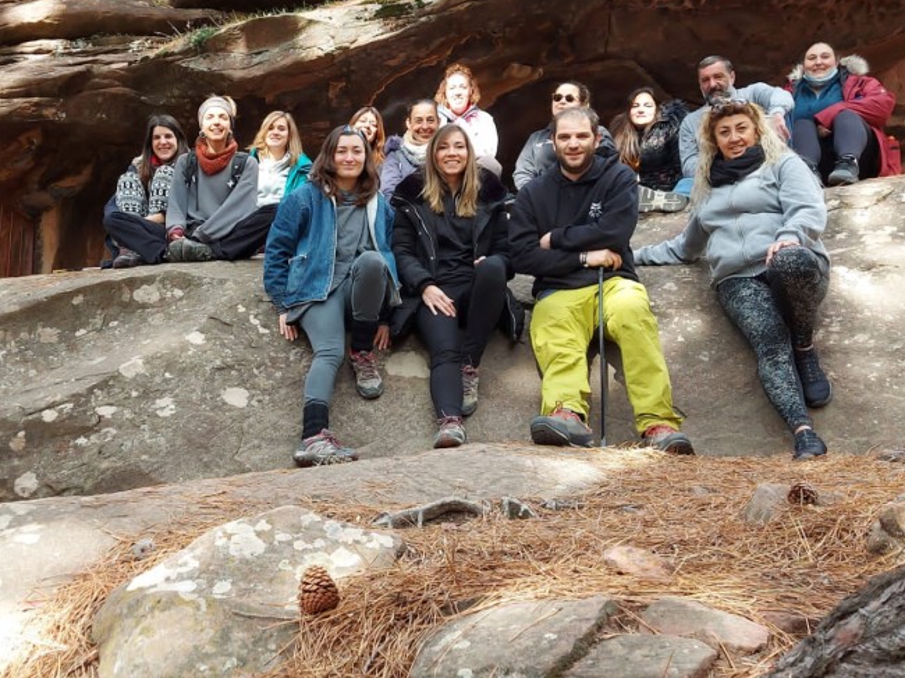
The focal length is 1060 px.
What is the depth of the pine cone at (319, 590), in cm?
257.6
